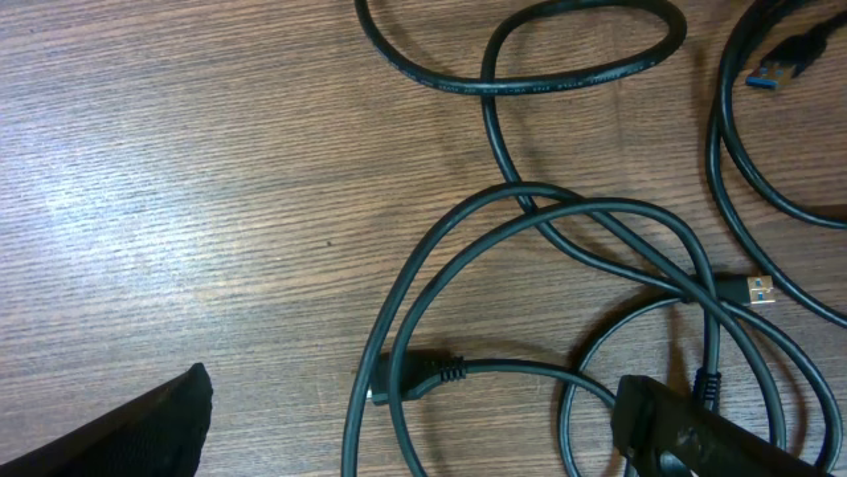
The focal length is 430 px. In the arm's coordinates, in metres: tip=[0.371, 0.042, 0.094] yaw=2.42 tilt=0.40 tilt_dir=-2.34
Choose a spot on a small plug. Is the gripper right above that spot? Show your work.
Small plug: at (430, 369)
Where the gripper would land: (416, 315)
Gap right in the image ≈ 0.006 m
Gap up in the image ≈ -0.028 m
Image right, in the arm's axes = (cos(yaw), sin(yaw)) = (cos(2.42), sin(2.42)) = (-0.751, 0.661)
Image up, in the arm's axes = (-sin(yaw), cos(yaw)) = (-0.661, -0.751)
Move = gap right × image right + gap up × image up = 0.006 × (-0.751, 0.661) + (-0.028) × (-0.661, -0.751) = (0.014, 0.025) m
Target = tip + move = (0.371, 0.042) + (0.014, 0.025) = (0.385, 0.067) m
Distance to move = √(0.014² + 0.025²) = 0.029 m
Lined up (within 0.02 m)? 0.029 ≥ 0.02, so no
